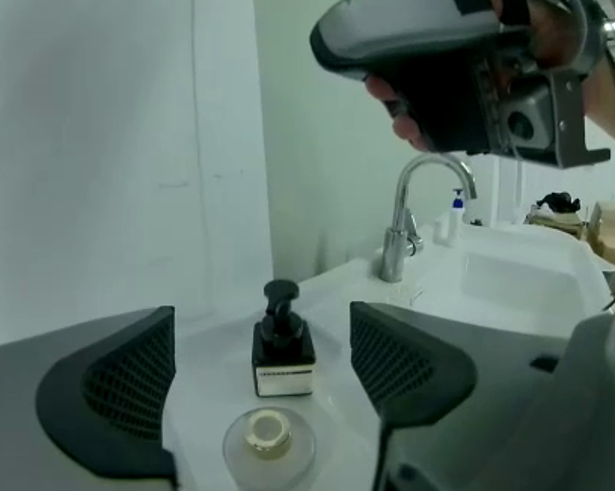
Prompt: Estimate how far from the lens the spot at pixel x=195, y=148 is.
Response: 24.1 cm

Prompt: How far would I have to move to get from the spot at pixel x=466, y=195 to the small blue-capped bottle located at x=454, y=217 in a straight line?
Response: 34.2 cm

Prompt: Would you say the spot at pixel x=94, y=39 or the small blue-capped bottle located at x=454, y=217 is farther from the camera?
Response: the small blue-capped bottle located at x=454, y=217

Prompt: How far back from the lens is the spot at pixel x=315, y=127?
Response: 50.6 cm

